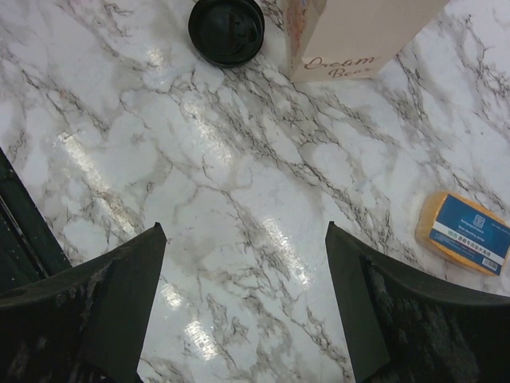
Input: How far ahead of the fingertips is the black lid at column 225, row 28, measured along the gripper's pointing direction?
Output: about 0.327 metres
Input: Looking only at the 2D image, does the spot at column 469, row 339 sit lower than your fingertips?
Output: yes
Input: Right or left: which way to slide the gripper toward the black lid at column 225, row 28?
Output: left
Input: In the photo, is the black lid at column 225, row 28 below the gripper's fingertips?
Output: no
